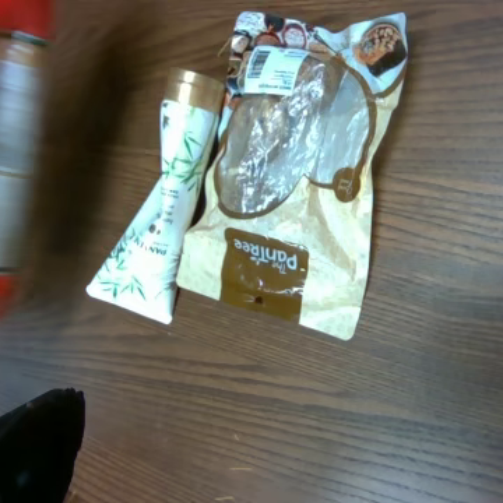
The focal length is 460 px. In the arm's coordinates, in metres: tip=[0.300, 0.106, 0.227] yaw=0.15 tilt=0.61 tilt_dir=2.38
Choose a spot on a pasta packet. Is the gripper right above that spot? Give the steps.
Pasta packet: at (275, 257)
Going straight down, the gripper lands at: (434, 312)
Offset right in the picture: about -0.113 m
Offset up in the picture: about 0.038 m
Picture right, in the arm's axes = (cos(yaw), sin(yaw)) = (cos(0.15), sin(0.15)) = (0.989, 0.149)
Picture up, in the arm's axes = (-sin(yaw), cos(yaw)) = (-0.149, 0.989)
Move = offset right * picture right + offset up * picture up = -0.113 * (0.989, 0.149) + 0.038 * (-0.149, 0.989) = (-0.117, 0.021) m
New position = tip + move = (0.300, 0.106) + (-0.117, 0.021) = (0.183, 0.127) m
Distance to move = sqrt((-0.117)^2 + 0.021^2) = 0.119 m
Lined up (within 0.02 m)? 0.119 >= 0.02, so no
